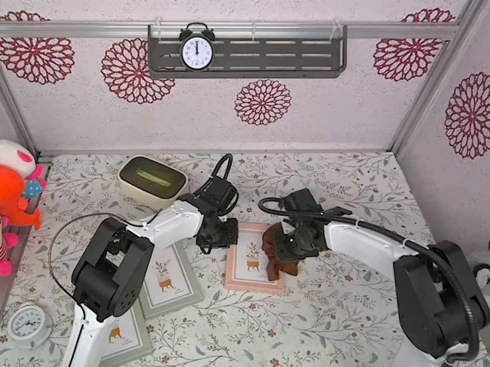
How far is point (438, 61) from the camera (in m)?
1.019
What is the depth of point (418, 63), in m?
1.048
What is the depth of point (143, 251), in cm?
56.0
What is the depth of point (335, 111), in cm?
117.2
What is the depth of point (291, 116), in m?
1.190
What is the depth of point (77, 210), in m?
1.102
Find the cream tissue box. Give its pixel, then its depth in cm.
(143, 182), 107.9 cm
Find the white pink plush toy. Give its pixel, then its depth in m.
(10, 154), 0.958 m
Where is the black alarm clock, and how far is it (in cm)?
(197, 40), 90.6 cm
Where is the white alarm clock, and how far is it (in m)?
(30, 325), 0.846 m
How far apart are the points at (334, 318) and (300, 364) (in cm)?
14.1
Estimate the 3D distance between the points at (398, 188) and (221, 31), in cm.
69.8
